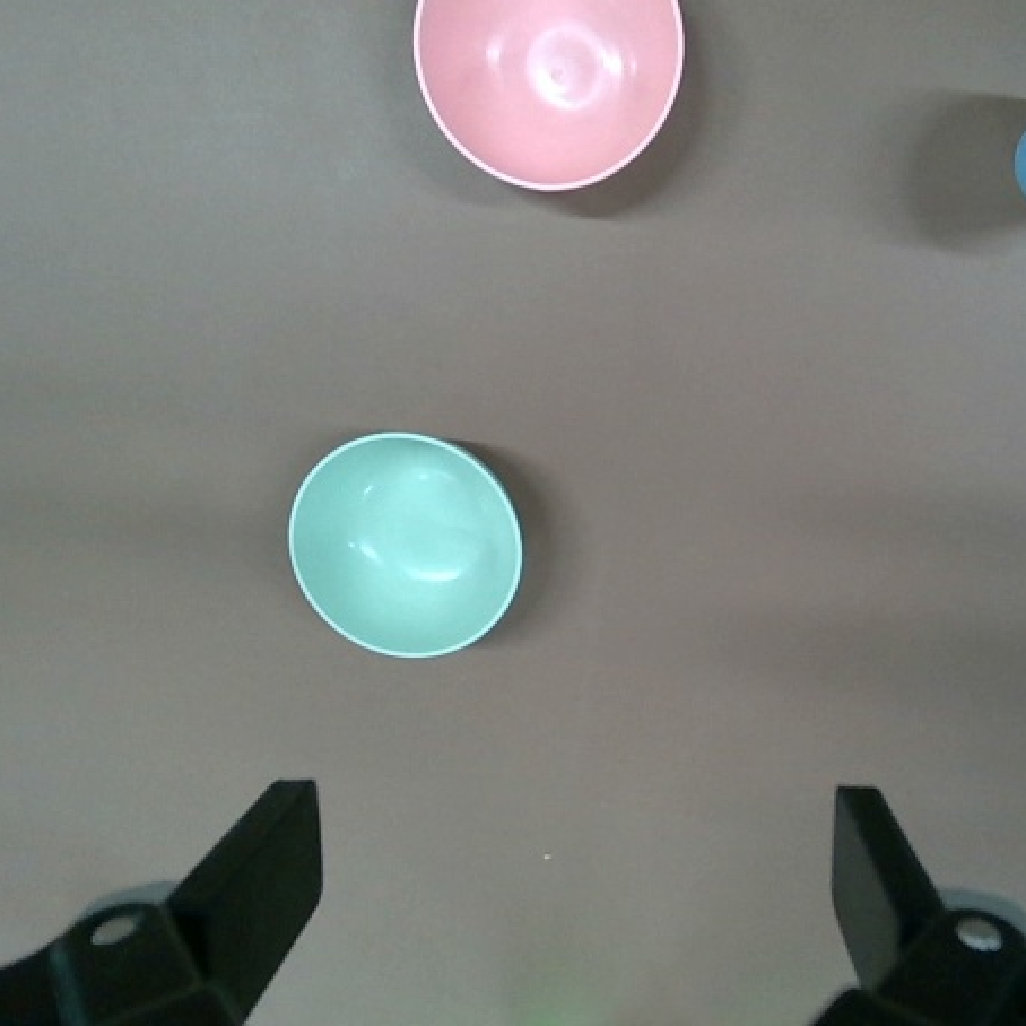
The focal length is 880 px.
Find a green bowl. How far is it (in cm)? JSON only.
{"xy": [403, 527], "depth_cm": 55.1}
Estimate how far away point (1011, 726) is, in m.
0.569
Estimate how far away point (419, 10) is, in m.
0.430
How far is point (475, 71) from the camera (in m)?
0.464
